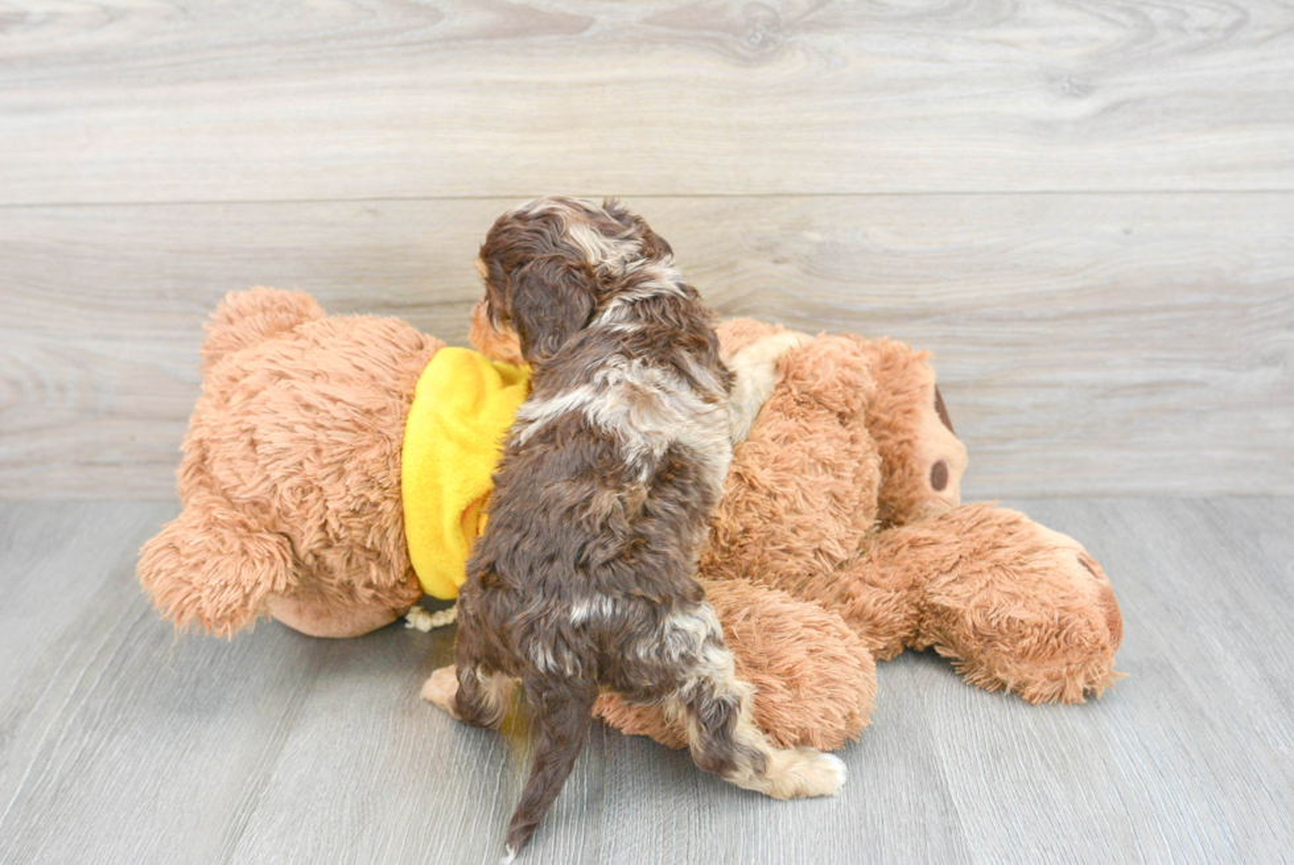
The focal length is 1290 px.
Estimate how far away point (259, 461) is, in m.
0.734
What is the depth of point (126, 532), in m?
0.956
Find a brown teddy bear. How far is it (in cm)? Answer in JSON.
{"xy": [766, 565], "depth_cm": 76.8}
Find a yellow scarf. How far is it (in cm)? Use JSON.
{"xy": [453, 458], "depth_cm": 74.3}
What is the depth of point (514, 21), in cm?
81.7
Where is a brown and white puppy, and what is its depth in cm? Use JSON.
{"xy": [609, 510], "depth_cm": 65.3}
